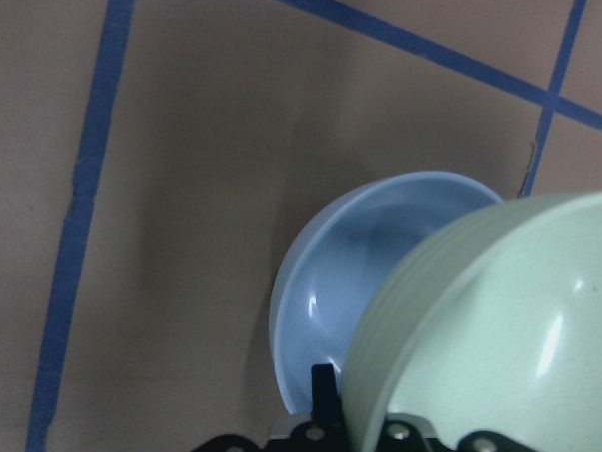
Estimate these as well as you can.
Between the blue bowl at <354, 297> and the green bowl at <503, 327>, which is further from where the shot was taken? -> The more distant is the blue bowl.
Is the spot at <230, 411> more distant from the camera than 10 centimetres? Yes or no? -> yes
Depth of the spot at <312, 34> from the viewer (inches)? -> Maybe 8.6 inches.
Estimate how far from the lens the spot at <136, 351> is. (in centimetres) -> The depth is 21.7 centimetres.
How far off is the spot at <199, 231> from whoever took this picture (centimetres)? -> Close to 21.7 centimetres.
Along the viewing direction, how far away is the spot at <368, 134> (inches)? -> I'd say 9.4 inches.
